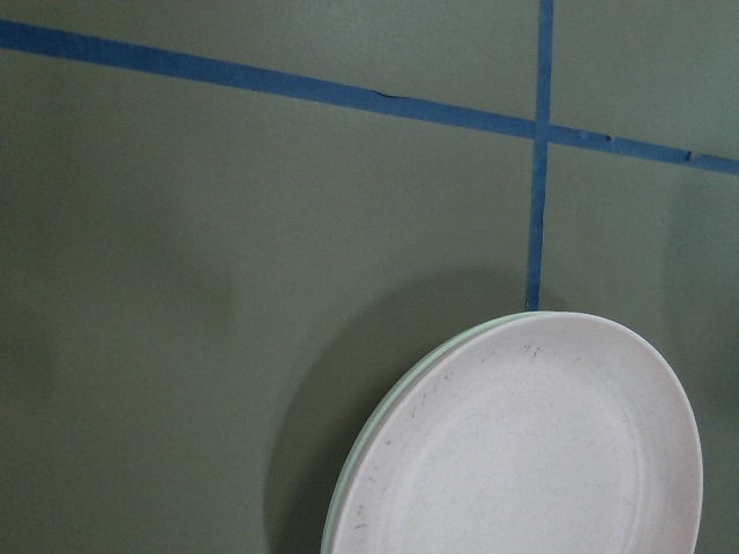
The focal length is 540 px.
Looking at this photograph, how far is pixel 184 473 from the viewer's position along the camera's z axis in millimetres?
225

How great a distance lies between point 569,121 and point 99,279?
252 millimetres

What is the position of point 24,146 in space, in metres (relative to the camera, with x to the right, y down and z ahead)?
(-0.127, -0.049, 0.196)

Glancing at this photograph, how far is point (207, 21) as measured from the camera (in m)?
0.220

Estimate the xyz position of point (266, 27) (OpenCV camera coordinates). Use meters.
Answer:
(-0.045, -0.109, 0.230)

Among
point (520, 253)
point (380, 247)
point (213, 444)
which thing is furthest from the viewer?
point (520, 253)

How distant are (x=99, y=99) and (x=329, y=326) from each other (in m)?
0.131

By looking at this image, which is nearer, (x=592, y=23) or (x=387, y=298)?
(x=387, y=298)

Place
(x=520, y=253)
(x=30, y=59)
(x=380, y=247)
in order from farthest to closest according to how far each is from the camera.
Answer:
(x=520, y=253)
(x=380, y=247)
(x=30, y=59)

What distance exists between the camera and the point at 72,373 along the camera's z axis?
0.206m

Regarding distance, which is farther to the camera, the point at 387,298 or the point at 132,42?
the point at 387,298

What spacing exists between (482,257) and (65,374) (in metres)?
0.197

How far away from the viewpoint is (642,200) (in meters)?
0.328

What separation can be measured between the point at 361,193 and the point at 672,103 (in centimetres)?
22.2

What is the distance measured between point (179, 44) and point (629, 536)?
0.341 meters

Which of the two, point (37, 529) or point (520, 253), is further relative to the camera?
point (520, 253)

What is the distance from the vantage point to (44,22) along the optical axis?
0.197 meters

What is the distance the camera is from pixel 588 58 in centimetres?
30.5

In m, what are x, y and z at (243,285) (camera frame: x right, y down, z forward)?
(-0.055, 0.002, 0.231)

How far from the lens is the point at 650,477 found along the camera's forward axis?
0.308 m

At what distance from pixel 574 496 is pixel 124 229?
262 mm

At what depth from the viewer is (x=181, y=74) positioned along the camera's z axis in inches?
8.53

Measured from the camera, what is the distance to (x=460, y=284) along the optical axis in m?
0.276
